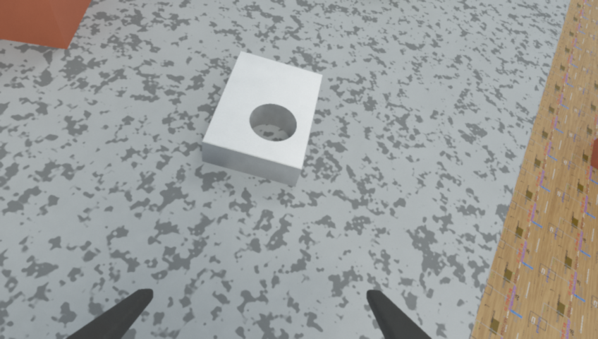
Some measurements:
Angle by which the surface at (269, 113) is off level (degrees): 90 deg
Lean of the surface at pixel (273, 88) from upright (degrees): 90 deg
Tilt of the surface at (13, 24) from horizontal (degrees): 90 deg
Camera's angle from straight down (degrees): 34 deg
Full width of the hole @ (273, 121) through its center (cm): 3.0 centimeters
